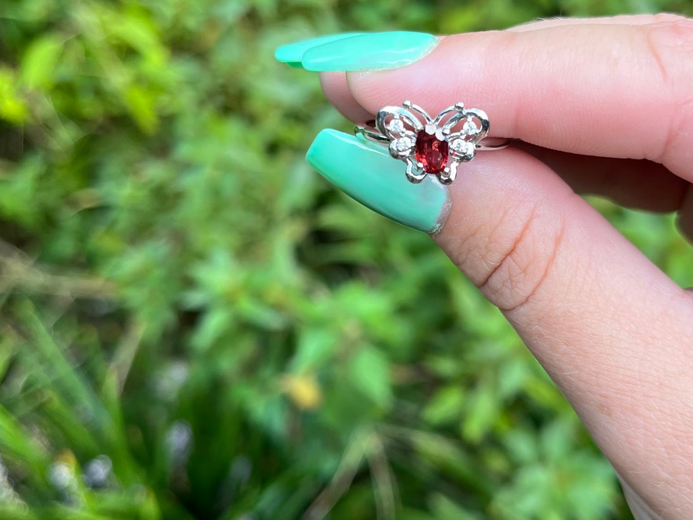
**Need depth of the mint green nail near (378, 180) from the camera. No need to be exact.**
12 centimetres

**Based on this photo, what's the distance between the long acrylic nail near (358, 51) and the butterfly ring near (430, 137)? No need to be exact.**
2 centimetres

**Tell me the distance from the viewpoint to the butterfly ring near (430, 137). No need to be exact.**
12 centimetres

**Tell me the distance between the camera and the long acrylic nail near (358, 51). No need to be exact.**
12 centimetres

**For this image, determine the depth of the surface at (494, 205). No need to be exact.**
12 centimetres

**What distance is the surface at (617, 133) from the camera at? No need to be exact.**
12 centimetres

**Give the depth of the surface at (680, 332) relative to the camera. No need to be exact.**
12 centimetres

**How far away does the surface at (653, 370) sit from the point where this was shot? No need to be exact.**
12 centimetres

